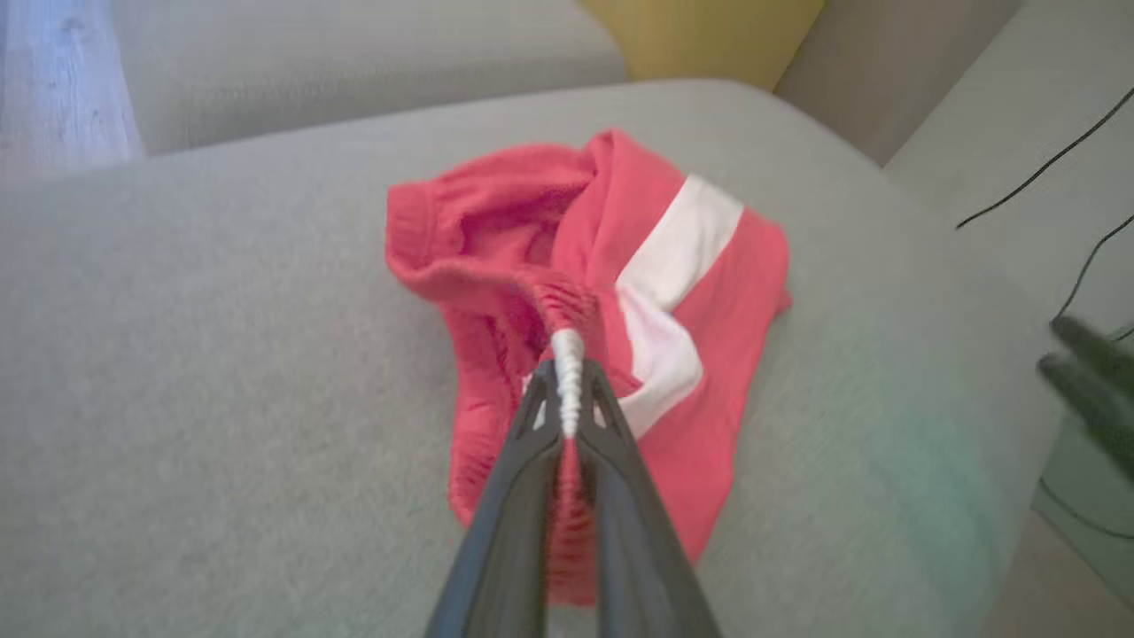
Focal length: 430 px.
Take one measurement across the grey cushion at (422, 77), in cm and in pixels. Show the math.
Physical size ≈ 55.6 cm
Endpoints: (125, 77), (624, 77)
Size in pixels = 624 - 125 = 499 px
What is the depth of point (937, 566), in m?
0.213
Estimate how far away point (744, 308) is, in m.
0.215
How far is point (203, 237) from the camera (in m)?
0.207
